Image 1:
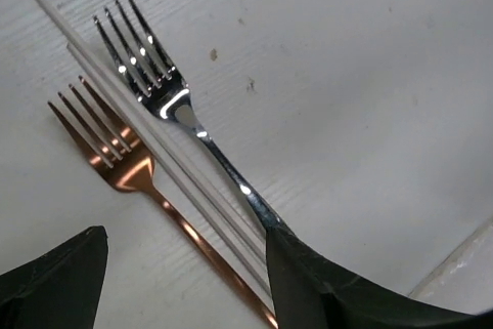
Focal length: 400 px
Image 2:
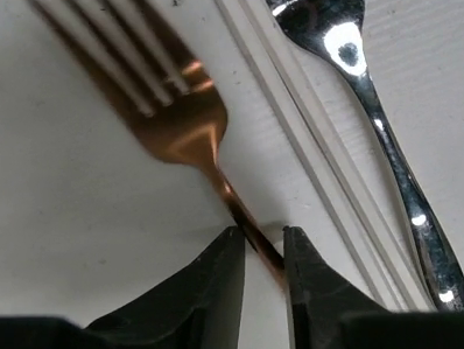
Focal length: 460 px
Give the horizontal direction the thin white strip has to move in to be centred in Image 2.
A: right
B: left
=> B: left
